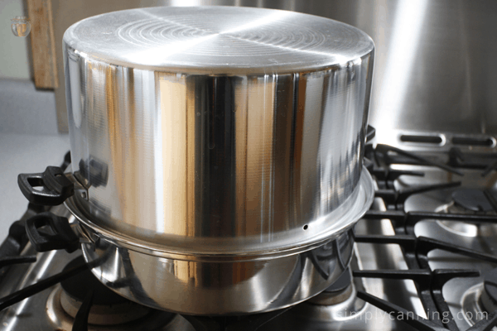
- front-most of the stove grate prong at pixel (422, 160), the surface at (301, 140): The surface at (301, 140)
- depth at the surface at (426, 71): 84.9 centimetres
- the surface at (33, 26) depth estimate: 80.0 centimetres
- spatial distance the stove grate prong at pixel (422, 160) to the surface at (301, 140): 36.8 centimetres
